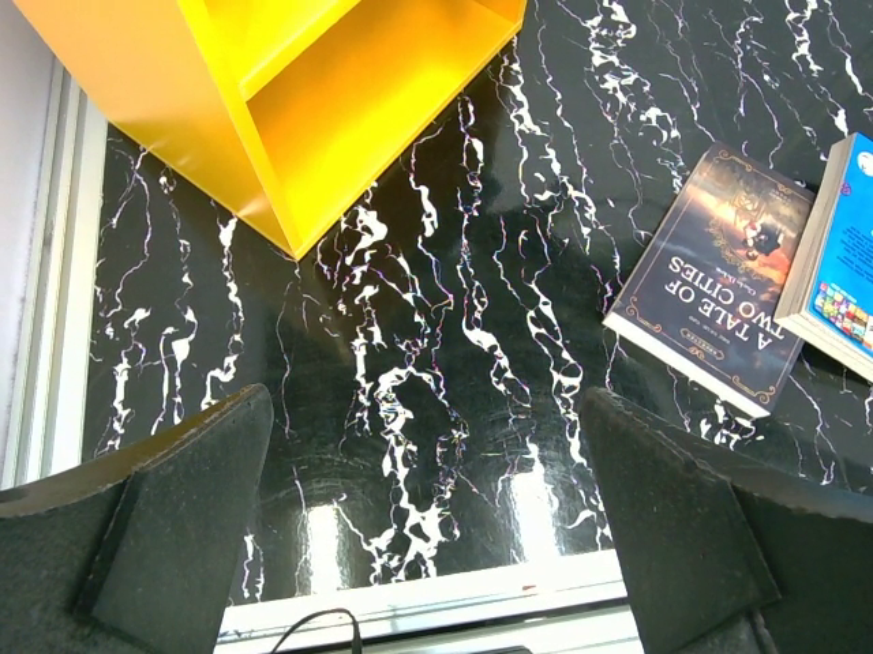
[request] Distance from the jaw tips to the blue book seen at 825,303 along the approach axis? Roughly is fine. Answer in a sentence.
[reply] The remaining forward travel before the fingers are even with the blue book seen at 825,303 is 0.20 m.
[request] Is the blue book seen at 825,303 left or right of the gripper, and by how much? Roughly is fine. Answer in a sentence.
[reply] Centering the tool tip on the blue book seen at 825,303 calls for a sideways translation of 0.30 m to the right.
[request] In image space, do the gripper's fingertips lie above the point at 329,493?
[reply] Yes.
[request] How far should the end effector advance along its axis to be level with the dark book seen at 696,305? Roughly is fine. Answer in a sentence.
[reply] Projected onto the approach axis, the distance from the fingertips to the dark book seen at 696,305 comes to 0.21 m.
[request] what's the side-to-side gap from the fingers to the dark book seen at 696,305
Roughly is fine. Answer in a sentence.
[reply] The off-center distance of the dark book seen at 696,305 from the gripper centerline is 0.21 m to the right.
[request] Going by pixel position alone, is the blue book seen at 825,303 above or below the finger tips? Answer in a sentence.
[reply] The blue book seen at 825,303 appears above the finger tips in the frame.
